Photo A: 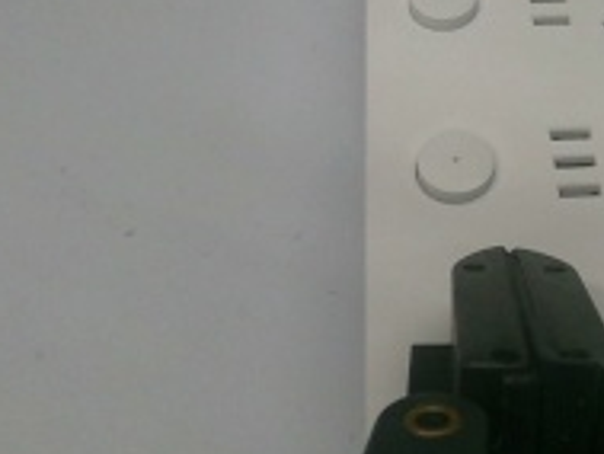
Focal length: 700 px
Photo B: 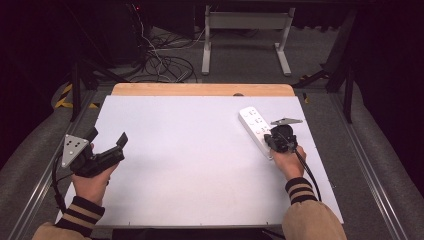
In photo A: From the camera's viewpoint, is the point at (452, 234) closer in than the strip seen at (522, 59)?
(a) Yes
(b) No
a
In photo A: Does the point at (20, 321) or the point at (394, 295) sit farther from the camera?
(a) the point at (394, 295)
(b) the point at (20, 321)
b
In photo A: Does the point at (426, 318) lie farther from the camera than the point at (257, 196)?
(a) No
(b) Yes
a
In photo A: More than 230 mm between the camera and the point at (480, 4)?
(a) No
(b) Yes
a
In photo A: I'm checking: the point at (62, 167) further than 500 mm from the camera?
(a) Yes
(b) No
b
